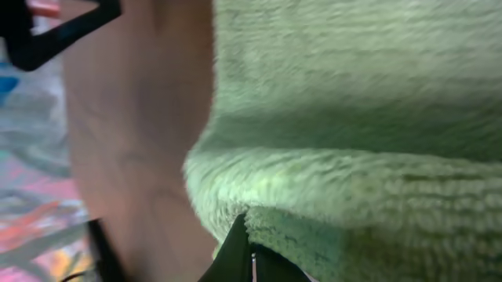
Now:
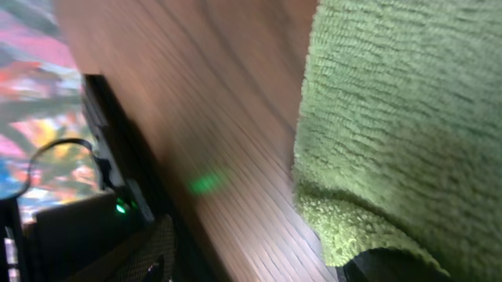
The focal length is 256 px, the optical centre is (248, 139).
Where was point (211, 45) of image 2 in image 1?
[138, 214]
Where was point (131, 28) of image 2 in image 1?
[109, 195]
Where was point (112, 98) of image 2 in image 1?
[104, 235]
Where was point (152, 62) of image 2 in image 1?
[120, 216]
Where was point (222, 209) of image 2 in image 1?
out of view
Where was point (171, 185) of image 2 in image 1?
out of view
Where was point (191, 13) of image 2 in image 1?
[130, 197]
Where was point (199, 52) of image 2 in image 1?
[135, 216]
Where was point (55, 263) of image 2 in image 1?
out of view
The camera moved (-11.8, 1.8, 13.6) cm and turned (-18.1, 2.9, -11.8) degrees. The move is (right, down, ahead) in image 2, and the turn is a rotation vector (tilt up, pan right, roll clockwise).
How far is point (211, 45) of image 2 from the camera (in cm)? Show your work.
Same point in image 1: (138, 214)
Lens distortion: small
Without the rotation = (138, 214) rotated by (18.1, -2.9, 11.8) degrees = (121, 107)
Parallax in x = 121 - 211 = -90 px
Pixels from centre = 121 - 248 = -127 px
Depth = (focal length * move right - pixels from centre * move ahead) / parallax = (256 * (-11.8) - (-127) * 13.6) / (-90) = (-3020.8 - (-1727.2)) / (-90) = -1293.6 / (-90) = 14.4 cm
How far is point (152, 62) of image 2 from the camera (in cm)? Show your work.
Same point in image 1: (120, 216)
Lens distortion: small
Without the rotation = (120, 216) rotated by (18.1, -2.9, 11.8) degrees = (102, 106)
Parallax in x = 102 - 152 = -50 px
Pixels from centre = 102 - 248 = -146 px
Depth = (focal length * move right - pixels from centre * move ahead) / parallax = (256 * (-11.8) - (-146) * 13.6) / (-50) = (-3020.8 - (-1985.6)) / (-50) = -1035.2 / (-50) = 20.7 cm
